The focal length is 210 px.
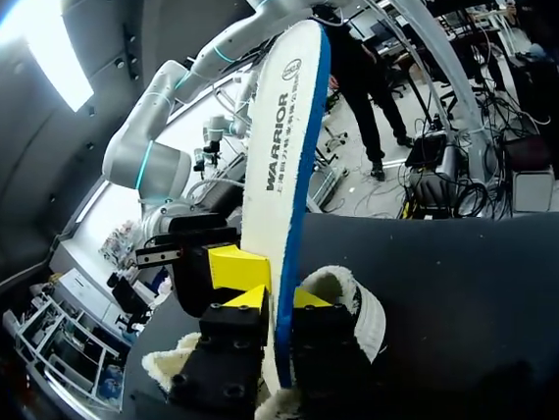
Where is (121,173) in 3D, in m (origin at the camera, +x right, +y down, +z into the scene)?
(-0.281, -0.066, 0.286)

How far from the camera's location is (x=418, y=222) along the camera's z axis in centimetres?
17.3

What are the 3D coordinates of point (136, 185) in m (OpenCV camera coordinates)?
(-0.257, -0.044, 0.308)

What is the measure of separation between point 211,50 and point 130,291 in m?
3.346

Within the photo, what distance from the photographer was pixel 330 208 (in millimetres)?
1784

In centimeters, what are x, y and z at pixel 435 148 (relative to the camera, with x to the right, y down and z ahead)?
(78.0, -30.8, 78.5)

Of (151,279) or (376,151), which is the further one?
(151,279)

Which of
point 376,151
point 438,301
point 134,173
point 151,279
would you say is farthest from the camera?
point 151,279

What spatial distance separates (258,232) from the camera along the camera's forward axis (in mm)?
115

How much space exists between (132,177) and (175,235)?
8.96 inches

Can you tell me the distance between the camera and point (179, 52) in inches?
120.69

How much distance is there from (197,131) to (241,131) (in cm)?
378.3

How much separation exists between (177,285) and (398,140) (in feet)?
6.767

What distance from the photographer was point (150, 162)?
307 millimetres

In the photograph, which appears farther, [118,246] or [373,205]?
[118,246]

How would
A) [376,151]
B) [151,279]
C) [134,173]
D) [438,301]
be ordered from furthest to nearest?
[151,279]
[376,151]
[134,173]
[438,301]

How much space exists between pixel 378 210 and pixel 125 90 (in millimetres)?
4520

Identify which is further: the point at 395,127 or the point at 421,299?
the point at 395,127

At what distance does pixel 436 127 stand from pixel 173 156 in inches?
48.80

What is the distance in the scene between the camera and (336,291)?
139 mm

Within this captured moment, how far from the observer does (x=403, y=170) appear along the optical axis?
1416 mm

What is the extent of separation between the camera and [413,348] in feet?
0.316

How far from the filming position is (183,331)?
0.331 metres
